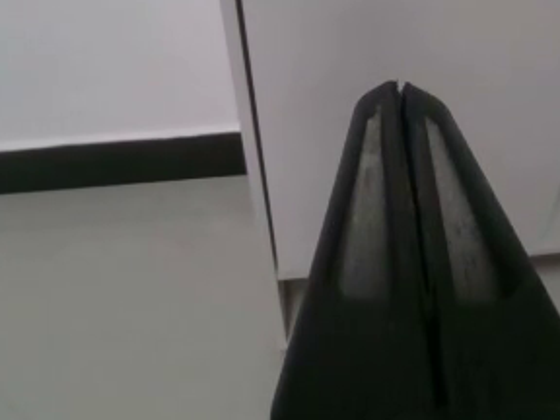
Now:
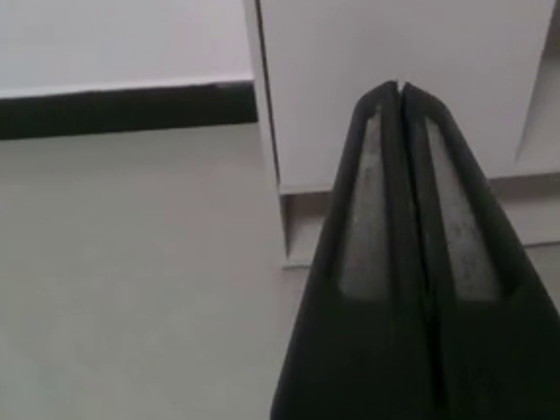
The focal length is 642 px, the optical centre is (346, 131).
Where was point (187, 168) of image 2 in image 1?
[176, 228]
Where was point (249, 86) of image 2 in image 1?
[237, 133]
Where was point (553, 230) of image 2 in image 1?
out of view
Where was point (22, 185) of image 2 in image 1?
out of view
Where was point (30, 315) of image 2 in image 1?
out of view
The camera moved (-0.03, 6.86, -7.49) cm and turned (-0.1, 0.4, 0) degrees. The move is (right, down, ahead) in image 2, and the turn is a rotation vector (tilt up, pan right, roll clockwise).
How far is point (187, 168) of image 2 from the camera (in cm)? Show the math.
In image 1: (176, 228)
Lens distortion: small
Without the rotation = (176, 228) rotated by (0.1, -0.4, 0) degrees = (171, 227)
Shift in y = 227 - 168 = 59 px
Pixels from centre = 227 - 131 = 96 px
Depth = (focal length * move down - pixels from centre * move ahead) / shift = (642 * 6.86 - 96 * (-7.49)) / 59 = (4404.12 - (-719.04)) / 59 = 5123.16 / 59 = 86.8 cm
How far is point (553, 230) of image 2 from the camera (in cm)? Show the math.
In image 1: out of view, so can't triangulate
Estimated depth ~ 77.7 cm
